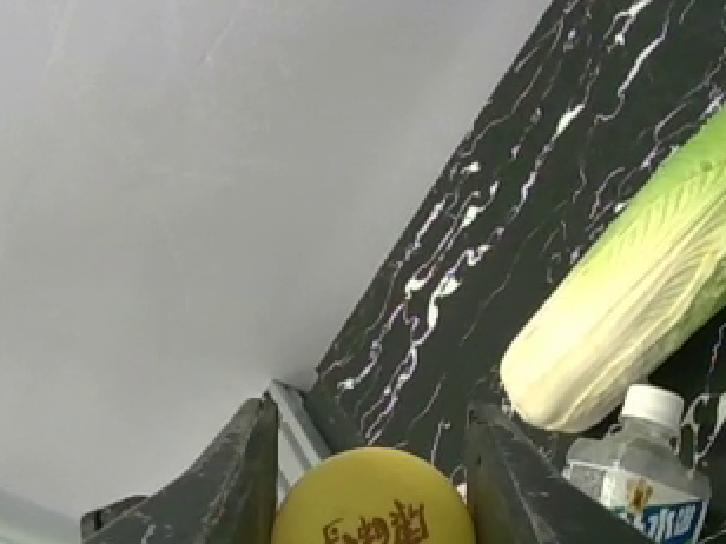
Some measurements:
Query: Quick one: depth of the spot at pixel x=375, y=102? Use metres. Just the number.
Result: 0.81
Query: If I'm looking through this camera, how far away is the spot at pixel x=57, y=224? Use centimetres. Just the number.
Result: 76
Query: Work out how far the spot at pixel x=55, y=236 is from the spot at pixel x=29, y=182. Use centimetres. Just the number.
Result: 5
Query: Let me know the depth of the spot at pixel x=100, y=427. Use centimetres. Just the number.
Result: 85
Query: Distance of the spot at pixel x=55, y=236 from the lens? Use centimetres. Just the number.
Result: 76
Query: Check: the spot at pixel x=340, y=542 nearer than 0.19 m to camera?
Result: Yes
